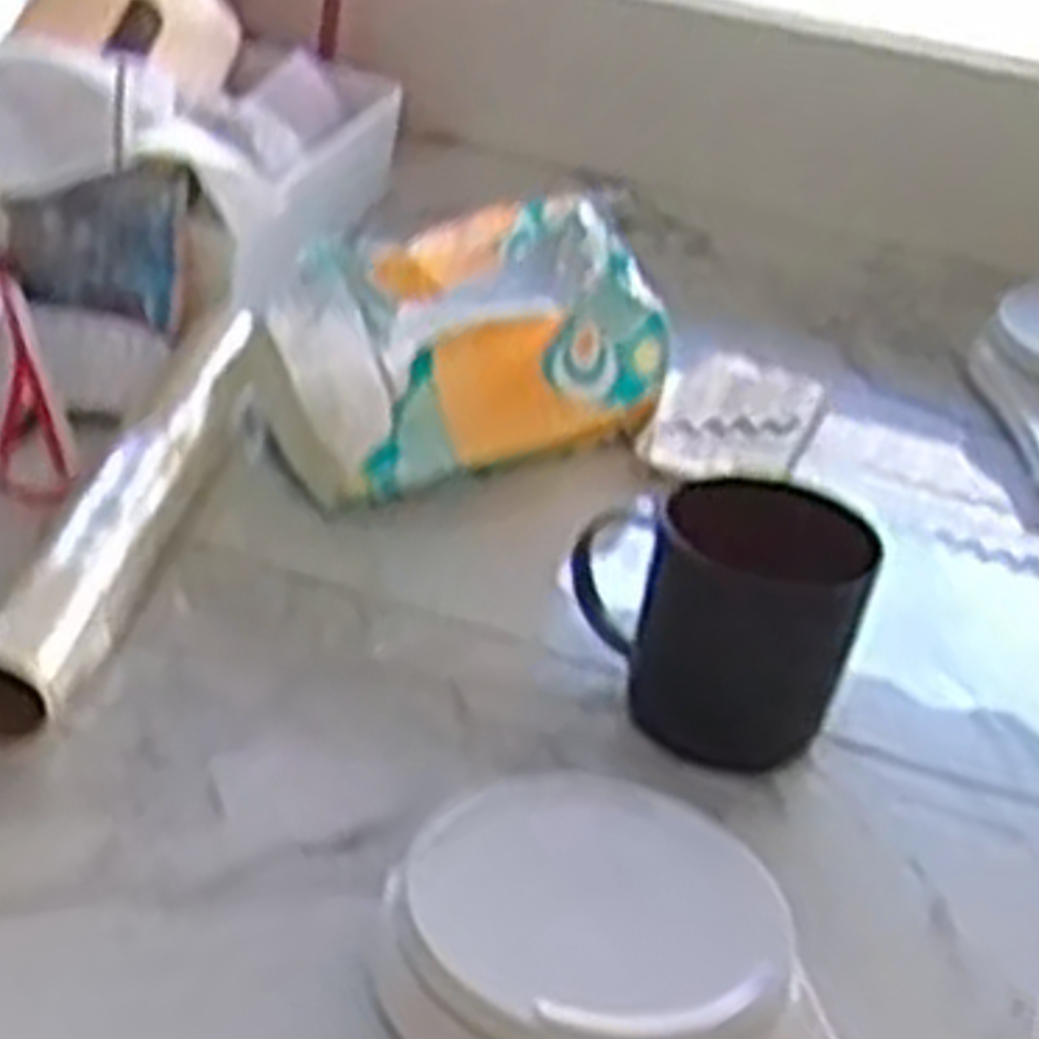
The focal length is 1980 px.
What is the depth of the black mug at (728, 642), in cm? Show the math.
Edge pixels: (570, 557), (885, 557)
Physical size ≈ 12.5 cm
Size in pixels = 885 - 570 = 315 px
Depth = focal length * physical size / size in pixels = 1980 * 12.5 / 315 = 78.6 cm
